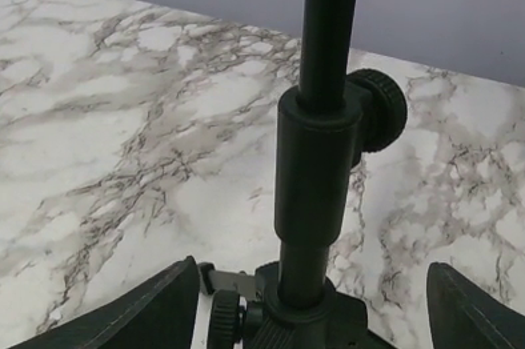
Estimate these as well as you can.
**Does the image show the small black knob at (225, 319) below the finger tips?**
Yes.

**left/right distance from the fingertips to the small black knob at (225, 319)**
Estimate: 0.028 m left.

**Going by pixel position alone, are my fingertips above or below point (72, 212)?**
In the camera image, the fingertips are below point (72, 212).

